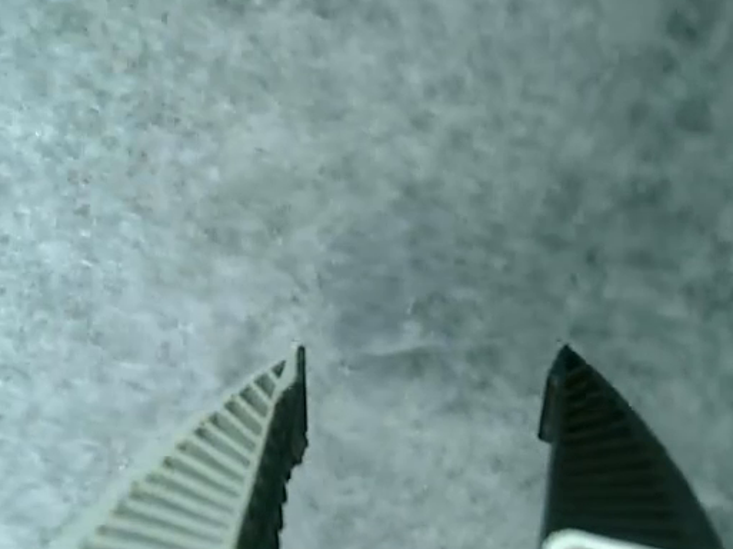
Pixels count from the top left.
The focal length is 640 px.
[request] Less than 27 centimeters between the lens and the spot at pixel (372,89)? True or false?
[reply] true
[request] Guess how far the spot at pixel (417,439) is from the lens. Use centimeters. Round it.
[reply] 15 centimeters
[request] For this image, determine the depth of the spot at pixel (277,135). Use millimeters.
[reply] 132 millimeters
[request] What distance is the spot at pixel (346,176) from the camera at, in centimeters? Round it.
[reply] 13 centimeters
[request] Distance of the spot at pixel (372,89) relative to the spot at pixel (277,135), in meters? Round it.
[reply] 0.02 meters
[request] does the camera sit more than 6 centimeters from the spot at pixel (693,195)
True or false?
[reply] true
